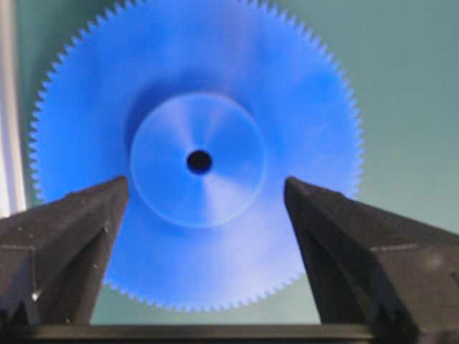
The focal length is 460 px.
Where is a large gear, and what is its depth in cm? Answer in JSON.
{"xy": [199, 160], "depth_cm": 22.1}
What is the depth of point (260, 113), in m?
0.22
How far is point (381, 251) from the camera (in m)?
0.10
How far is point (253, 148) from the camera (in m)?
0.21
